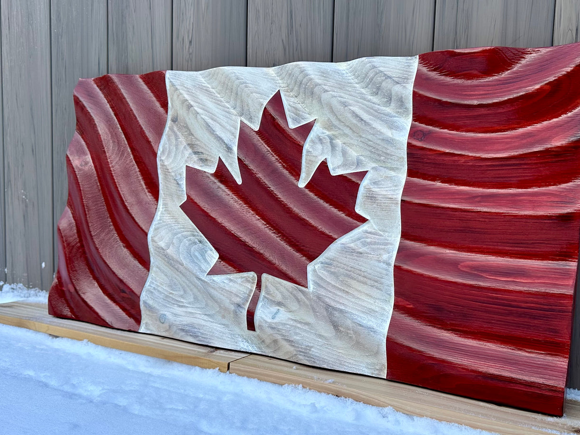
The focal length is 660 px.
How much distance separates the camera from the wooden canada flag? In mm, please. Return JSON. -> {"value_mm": 1039}
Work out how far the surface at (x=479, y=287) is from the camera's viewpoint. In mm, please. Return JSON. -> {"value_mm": 954}
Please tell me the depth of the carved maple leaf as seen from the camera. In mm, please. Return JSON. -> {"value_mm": 1096}
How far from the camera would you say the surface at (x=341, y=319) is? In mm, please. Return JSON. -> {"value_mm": 1035}
